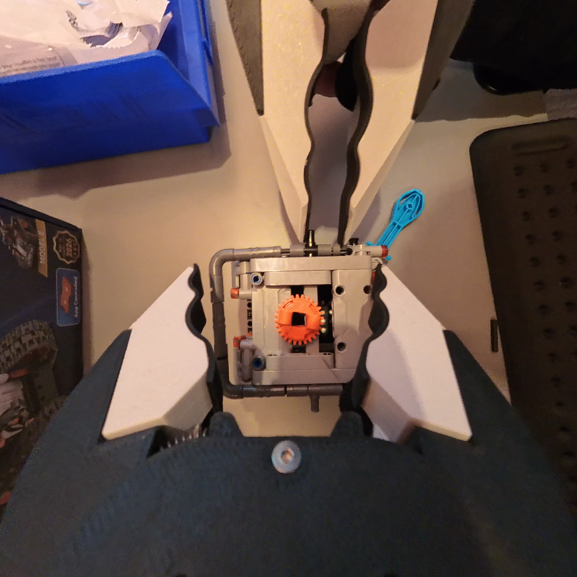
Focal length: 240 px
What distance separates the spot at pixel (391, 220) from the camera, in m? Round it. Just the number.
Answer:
0.24
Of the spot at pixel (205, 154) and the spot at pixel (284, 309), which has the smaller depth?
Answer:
spot at pixel (284, 309)
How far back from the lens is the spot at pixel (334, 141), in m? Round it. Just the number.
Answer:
0.25
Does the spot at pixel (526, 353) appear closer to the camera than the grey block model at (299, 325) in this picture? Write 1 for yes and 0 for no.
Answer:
0
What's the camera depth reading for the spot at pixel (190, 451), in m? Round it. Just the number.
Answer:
0.05
